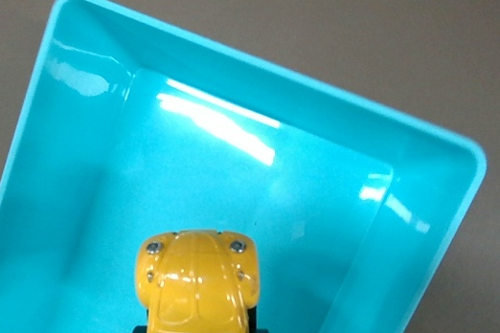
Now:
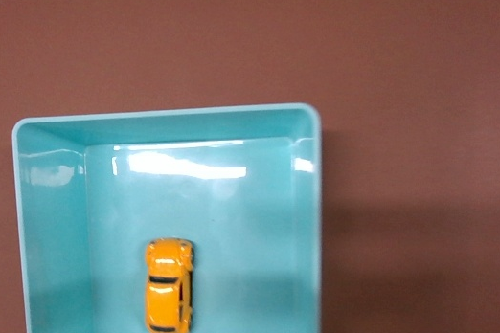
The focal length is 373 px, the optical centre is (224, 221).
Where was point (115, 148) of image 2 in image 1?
[170, 84]
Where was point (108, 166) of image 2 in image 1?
[154, 101]
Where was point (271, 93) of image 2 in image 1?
[397, 102]
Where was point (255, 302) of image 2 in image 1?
out of view
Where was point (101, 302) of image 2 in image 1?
[80, 260]
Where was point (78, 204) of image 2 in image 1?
[100, 133]
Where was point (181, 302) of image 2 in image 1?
moved
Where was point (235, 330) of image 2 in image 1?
out of view
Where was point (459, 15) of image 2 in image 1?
out of view
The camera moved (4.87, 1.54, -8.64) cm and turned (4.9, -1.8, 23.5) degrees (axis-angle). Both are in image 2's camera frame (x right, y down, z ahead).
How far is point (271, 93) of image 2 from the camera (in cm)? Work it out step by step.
Same point in image 1: (397, 102)
Lens distortion: small
Corrected for the turn = (397, 102) rotated by (-4.9, 1.8, -23.5) degrees = (351, 74)
Shift in x = 351 − 271 = 80 px
Pixels from centre = 351 − 224 = 127 px
Depth = (focal length × move right − pixels from centre × move ahead) / shift = (373 × 4.87 − 127 × (-8.64)) / 80 = (1816.51 − (-1097.28)) / 80 = 2913.79 / 80 = 36.4 cm
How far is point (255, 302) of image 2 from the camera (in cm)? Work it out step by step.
Same point in image 1: out of view, so can't triangulate
Depth ≈ 38.3 cm
